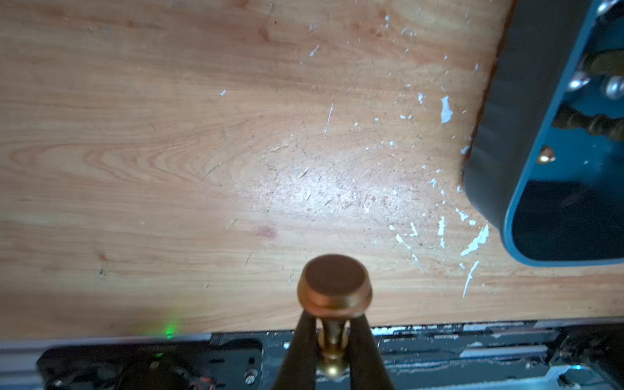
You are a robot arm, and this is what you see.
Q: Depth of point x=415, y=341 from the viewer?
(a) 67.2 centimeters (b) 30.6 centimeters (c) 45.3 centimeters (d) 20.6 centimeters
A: (b)
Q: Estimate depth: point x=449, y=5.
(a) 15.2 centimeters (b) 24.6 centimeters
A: (a)
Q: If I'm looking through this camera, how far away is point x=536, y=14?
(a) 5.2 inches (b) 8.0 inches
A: (a)
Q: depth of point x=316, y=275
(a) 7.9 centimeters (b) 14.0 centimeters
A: (a)
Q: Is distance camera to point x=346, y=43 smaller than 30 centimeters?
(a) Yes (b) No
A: (a)
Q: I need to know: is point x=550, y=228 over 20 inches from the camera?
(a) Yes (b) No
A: (b)
